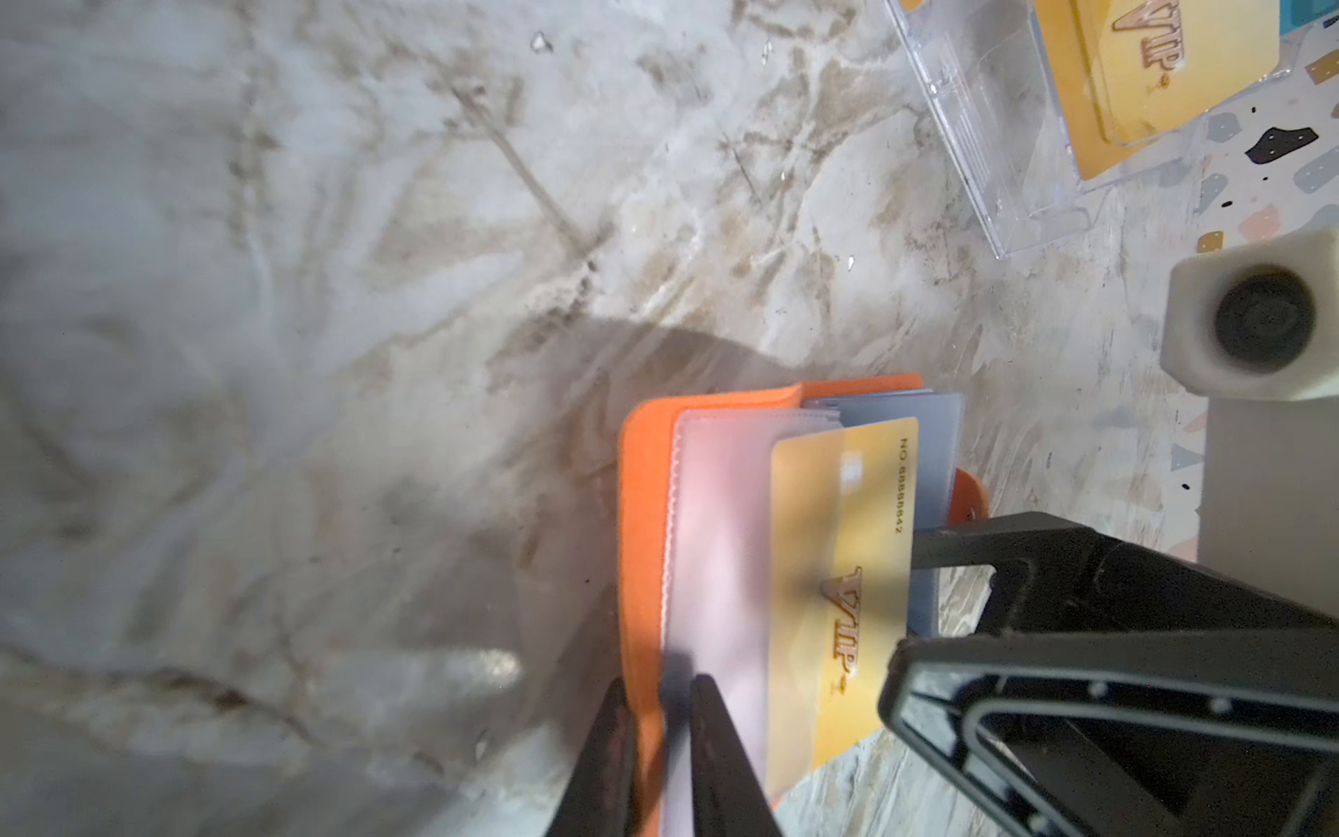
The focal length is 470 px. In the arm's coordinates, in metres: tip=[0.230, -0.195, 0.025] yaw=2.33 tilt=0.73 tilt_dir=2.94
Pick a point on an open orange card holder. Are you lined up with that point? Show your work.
Open orange card holder: at (642, 508)
Spot straight below the gripper: (656, 711)
Offset right in the image ≈ -0.004 m
Offset up in the image ≈ 0.040 m
Image right, in the arm's axes = (cos(yaw), sin(yaw)) = (cos(2.33), sin(2.33)) = (-0.688, 0.725)
Image up, in the arm's axes = (-sin(yaw), cos(yaw)) = (-0.725, -0.688)
Move = offset right · image right + offset up · image up = -0.004 · (-0.688, 0.725) + 0.040 · (-0.725, -0.688) = (-0.026, -0.030) m
Target = tip + move = (0.230, -0.195) + (-0.026, -0.030) = (0.204, -0.225) m
Distance to move = √((-0.026)² + (-0.030)²) = 0.040 m
Lined up (within 0.02 m)? 0.040 ≥ 0.02, so no
